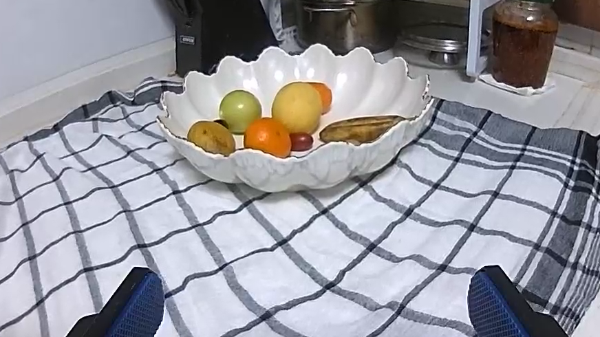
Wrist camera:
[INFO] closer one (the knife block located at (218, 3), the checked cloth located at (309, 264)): checked cloth
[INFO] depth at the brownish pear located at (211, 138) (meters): 0.374
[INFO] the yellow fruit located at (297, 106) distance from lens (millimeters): 440
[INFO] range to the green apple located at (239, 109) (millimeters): 460
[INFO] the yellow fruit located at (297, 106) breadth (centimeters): 5.3
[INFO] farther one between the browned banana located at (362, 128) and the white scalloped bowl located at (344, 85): white scalloped bowl
